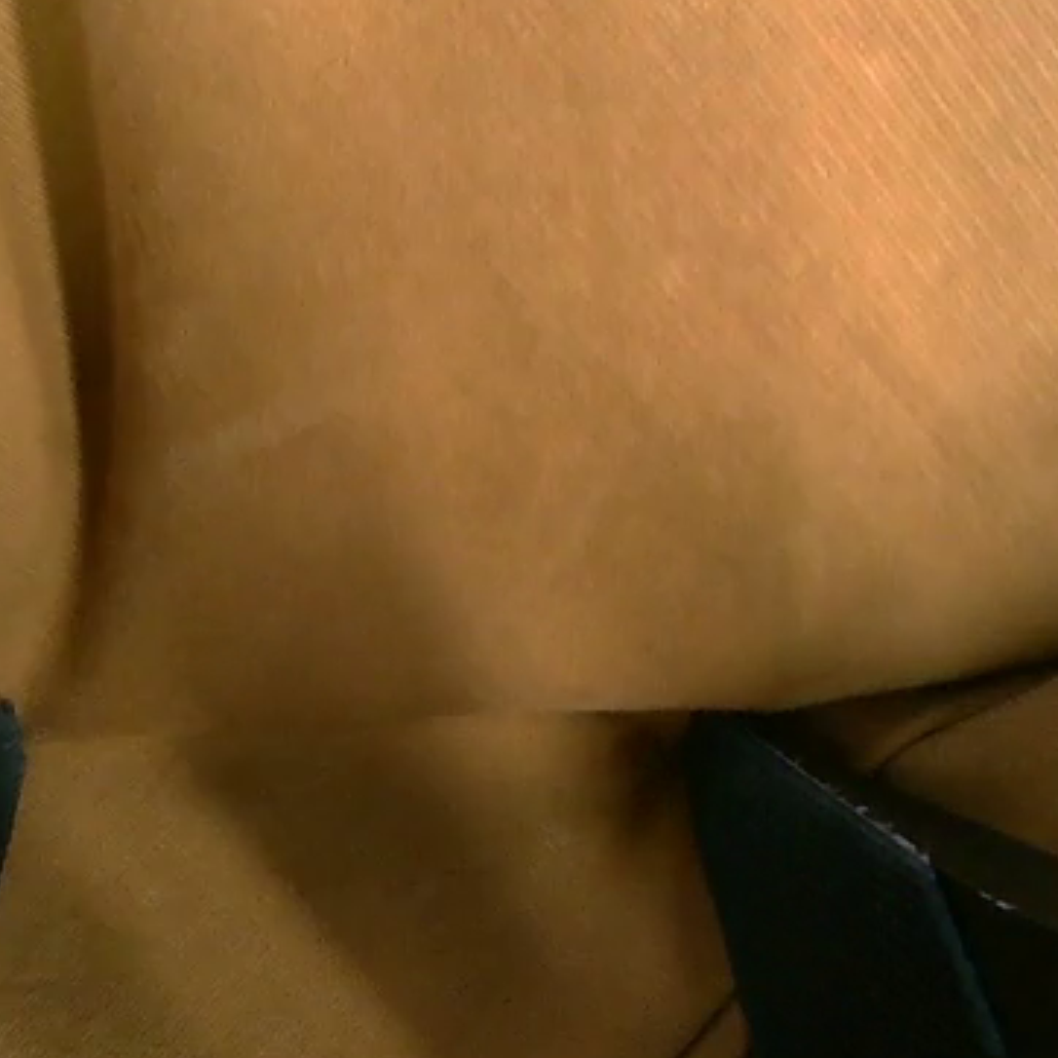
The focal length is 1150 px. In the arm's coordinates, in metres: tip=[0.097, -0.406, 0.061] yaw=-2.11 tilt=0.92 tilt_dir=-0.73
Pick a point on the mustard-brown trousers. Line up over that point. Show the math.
Mustard-brown trousers: pixel (585, 325)
Going straight down, the gripper lands at: (346, 732)
Error right in the picture ≈ 0.014 m
Error up in the picture ≈ 0.043 m
Picture right, in the arm's axes = (cos(yaw), sin(yaw)) = (cos(-2.11), sin(-2.11)) = (-0.513, -0.858)
Picture up, in the arm's axes = (-sin(yaw), cos(yaw)) = (0.858, -0.513)
Move = error right × picture right + error up × picture up = 0.014 × (-0.513, -0.858) + 0.043 × (0.858, -0.513) = (0.030, -0.034) m
New position = tip + move = (0.097, -0.406) + (0.030, -0.034) = (0.127, -0.440) m
Length of the move = √(0.030² + (-0.034)²) = 0.045 m
Lined up to begin with (within 0.02 m)? 0.045 ≥ 0.02, so no
